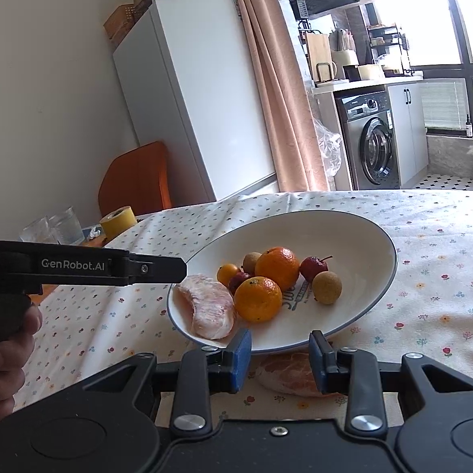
**Question:** If you swept your gaze across the photo from one side edge to the other, which edge, left or right, should you start from to reach the white plate at [363, 252] as early as possible?
**Answer:** Right.

**Question:** If we cropped this photo down to only its left half, would the small round brown fruit at [327, 285] still be in it?
**Answer:** No.

